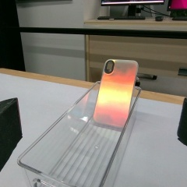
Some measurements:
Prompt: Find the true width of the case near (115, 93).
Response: Just about 2.9 inches.

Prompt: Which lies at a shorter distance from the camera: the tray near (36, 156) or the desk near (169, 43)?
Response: The tray is nearer the lens.

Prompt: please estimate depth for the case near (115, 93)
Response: 14.0 inches.

